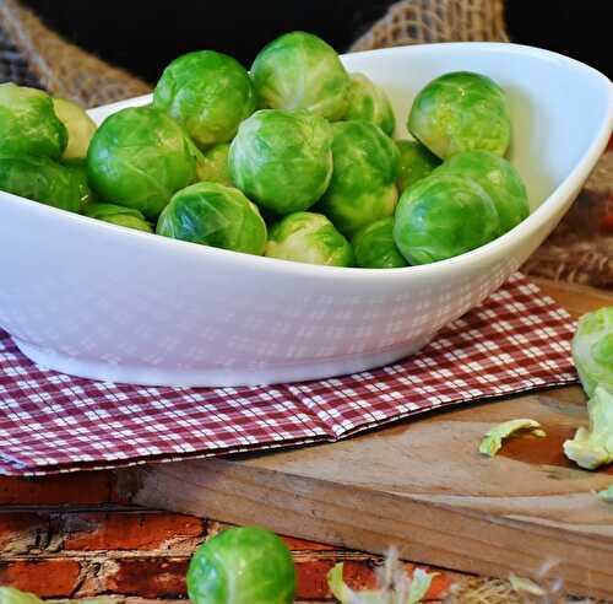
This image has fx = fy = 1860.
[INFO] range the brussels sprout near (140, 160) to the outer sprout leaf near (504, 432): 15 cm
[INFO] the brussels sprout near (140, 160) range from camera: 61 cm
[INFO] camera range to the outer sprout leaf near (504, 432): 59 cm
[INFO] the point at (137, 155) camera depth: 61 cm
